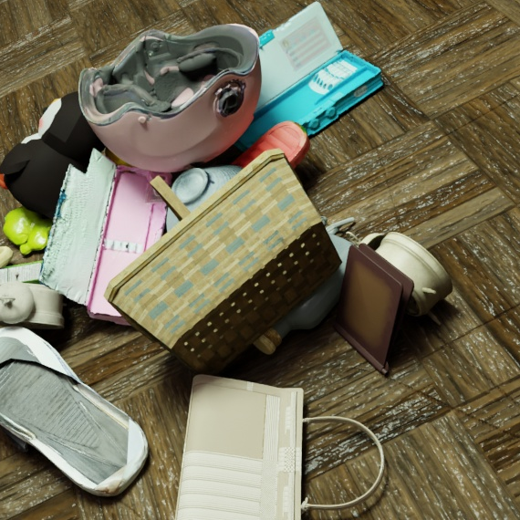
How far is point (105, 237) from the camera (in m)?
1.071
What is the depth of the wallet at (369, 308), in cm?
89.9
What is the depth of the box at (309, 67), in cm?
124.1
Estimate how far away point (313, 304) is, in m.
0.955
